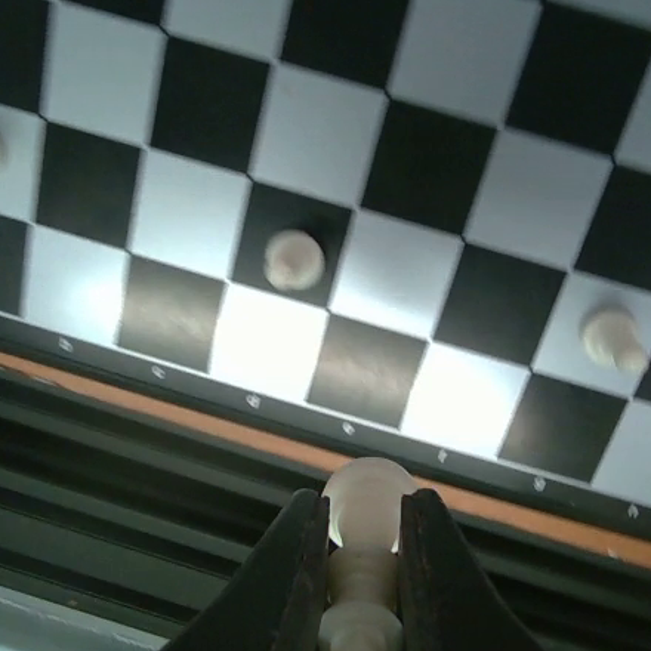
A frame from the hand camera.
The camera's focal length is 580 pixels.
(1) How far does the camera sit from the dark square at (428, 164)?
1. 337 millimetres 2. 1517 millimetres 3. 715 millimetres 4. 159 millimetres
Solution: 4.
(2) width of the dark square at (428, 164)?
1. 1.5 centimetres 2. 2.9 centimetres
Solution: 2.
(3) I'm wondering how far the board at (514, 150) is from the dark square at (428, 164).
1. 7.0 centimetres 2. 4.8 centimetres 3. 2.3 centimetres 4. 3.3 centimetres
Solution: 3.
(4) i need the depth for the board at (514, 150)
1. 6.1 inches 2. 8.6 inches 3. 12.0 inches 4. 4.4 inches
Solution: 1.
